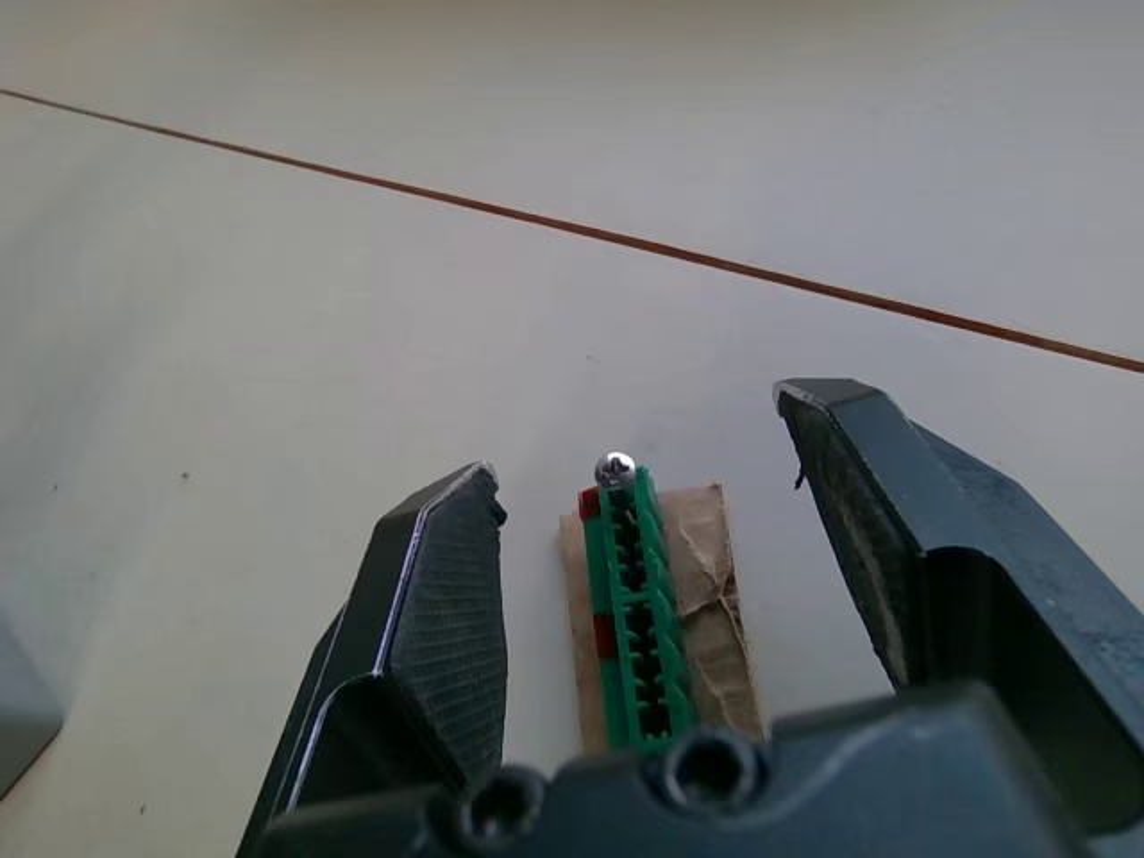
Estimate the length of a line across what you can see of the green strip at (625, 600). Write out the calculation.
Real size ≈ 1.2 cm
Edges: (592, 605), (673, 595)
Size in the image = √((673 - 592)² + (605 - 595)²) = 82 px
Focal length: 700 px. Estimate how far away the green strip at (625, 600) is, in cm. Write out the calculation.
Depth = focal length × real size / size in the image = 700 × 1.2 / 82 = 10.2 cm
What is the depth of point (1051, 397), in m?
0.118
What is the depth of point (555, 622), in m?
0.106
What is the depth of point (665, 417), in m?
0.125
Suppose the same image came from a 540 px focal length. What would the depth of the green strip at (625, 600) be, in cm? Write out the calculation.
Depth = focal length × real size / size in the image = 540 × 1.2 / 82 = 7.9 cm
